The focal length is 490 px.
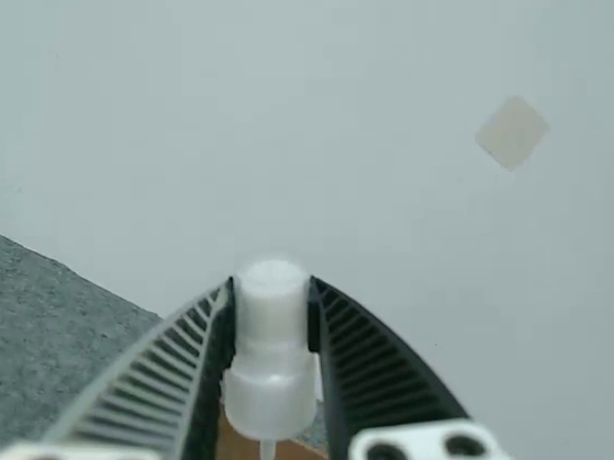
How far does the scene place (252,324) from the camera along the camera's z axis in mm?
127

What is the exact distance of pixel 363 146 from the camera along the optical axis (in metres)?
0.494

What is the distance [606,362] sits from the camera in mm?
604

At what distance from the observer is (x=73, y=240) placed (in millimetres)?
503

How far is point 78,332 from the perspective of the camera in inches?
18.35

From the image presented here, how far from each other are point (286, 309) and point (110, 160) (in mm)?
408

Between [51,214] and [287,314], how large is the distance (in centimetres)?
44.4

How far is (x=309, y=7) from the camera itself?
0.448 metres

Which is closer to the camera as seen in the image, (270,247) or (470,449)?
(470,449)

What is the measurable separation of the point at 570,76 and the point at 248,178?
1.089 feet

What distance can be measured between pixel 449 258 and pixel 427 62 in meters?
0.208

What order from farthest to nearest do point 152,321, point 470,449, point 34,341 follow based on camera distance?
point 152,321
point 34,341
point 470,449

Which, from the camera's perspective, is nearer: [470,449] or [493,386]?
[470,449]

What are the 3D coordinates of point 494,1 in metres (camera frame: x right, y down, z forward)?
(0.174, -0.212, 0.458)

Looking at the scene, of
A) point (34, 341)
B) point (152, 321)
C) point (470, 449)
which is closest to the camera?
point (470, 449)

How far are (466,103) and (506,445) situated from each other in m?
0.435

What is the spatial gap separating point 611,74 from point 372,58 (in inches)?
9.37

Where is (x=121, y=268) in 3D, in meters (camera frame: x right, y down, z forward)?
(-0.193, 0.040, 0.517)

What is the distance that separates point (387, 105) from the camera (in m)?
0.483

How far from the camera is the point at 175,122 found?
1.545ft

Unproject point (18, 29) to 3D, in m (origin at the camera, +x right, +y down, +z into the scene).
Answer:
(-0.255, -0.177, 0.434)

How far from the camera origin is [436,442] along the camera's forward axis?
0.073 meters

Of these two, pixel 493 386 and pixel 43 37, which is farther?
pixel 493 386
